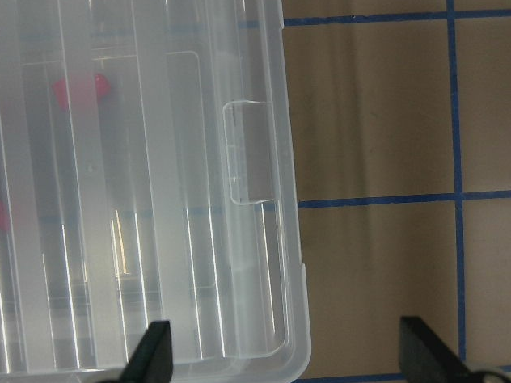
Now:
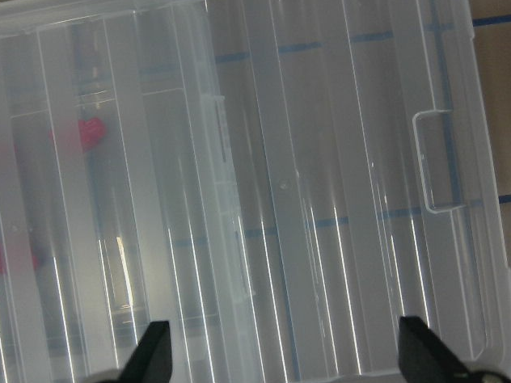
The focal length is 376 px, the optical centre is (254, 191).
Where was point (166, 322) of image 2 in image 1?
on the gripper
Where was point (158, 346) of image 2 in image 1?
on the gripper
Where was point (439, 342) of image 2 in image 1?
on the gripper
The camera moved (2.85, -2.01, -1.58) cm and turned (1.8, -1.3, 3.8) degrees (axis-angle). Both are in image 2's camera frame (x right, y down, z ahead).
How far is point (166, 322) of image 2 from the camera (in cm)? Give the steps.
Match in image 1: it moves with the camera, so can't triangulate
Depth ~ 14.8 cm
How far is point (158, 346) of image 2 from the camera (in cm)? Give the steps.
Match in image 1: it moves with the camera, so can't triangulate
Depth ~ 12.8 cm
